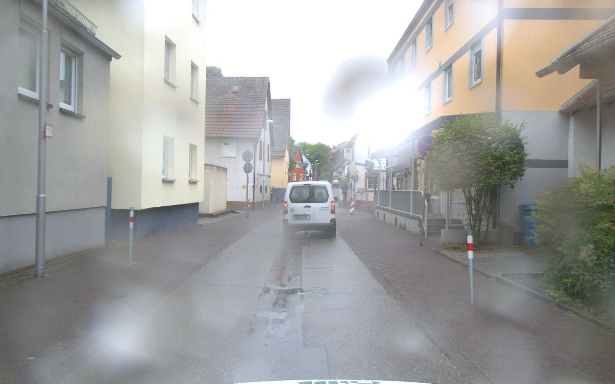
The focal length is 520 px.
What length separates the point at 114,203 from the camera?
13.3 metres

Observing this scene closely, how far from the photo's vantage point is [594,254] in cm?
617

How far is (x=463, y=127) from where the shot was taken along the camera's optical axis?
13.0m

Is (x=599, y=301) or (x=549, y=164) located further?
(x=549, y=164)

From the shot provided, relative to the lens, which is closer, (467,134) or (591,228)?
(591,228)

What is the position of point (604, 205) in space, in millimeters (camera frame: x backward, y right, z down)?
(-6351, 3584, 196)

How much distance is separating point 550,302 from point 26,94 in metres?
8.79

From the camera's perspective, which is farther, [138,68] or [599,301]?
[138,68]

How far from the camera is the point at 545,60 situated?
45.9 ft

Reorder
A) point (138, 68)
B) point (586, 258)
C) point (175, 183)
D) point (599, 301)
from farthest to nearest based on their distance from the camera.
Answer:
point (175, 183) > point (138, 68) > point (599, 301) > point (586, 258)

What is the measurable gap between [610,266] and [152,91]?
11564mm

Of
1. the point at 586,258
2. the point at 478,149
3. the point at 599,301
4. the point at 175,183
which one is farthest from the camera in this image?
the point at 175,183

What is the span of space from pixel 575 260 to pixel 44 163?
7.75m

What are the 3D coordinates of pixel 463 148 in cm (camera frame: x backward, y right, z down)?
(-1260, 367, -94)

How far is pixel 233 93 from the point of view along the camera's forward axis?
4054cm

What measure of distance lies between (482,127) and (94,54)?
358 inches

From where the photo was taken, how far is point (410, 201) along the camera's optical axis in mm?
19760

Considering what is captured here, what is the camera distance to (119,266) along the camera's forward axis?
31.8ft

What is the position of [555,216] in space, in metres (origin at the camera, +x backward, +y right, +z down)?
(-7.15, 3.35, 0.37)

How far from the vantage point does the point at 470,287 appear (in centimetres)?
819

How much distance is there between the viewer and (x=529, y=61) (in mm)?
14026

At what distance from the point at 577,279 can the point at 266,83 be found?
118 feet

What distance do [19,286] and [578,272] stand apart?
24.8 ft
